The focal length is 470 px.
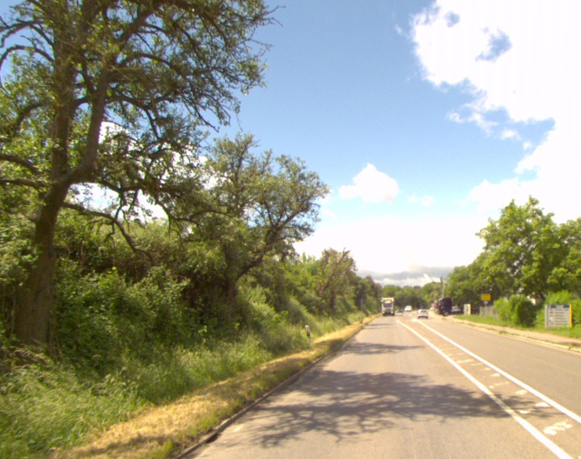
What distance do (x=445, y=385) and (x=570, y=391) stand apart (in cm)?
251

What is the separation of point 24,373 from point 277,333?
14.0 meters

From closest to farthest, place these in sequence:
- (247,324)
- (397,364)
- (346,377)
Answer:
(346,377), (397,364), (247,324)

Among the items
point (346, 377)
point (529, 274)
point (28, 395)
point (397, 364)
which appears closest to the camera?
point (28, 395)

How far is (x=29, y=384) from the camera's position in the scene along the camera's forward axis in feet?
30.9

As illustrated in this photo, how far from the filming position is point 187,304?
57.9ft

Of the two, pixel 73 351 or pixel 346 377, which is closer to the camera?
pixel 73 351

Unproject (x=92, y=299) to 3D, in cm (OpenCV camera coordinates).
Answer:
(-492, 192, 1347)

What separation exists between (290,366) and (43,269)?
5.85m

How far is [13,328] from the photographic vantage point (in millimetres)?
9554

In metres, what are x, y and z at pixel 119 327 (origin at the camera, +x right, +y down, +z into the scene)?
(-3.79, 2.35, 11.81)

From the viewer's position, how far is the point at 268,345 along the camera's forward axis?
1801 centimetres

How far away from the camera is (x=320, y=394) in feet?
30.7

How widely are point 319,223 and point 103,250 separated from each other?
361 inches

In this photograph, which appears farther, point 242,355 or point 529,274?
point 529,274

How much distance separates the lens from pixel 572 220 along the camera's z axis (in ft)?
101

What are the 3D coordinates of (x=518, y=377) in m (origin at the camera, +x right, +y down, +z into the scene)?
(5.23, 3.31, 9.66)

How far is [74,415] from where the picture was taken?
7456mm

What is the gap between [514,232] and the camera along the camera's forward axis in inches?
1265

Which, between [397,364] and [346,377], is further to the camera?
[397,364]

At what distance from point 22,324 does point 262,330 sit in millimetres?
13719

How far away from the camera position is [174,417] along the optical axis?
25.2ft

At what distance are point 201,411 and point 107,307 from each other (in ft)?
20.7
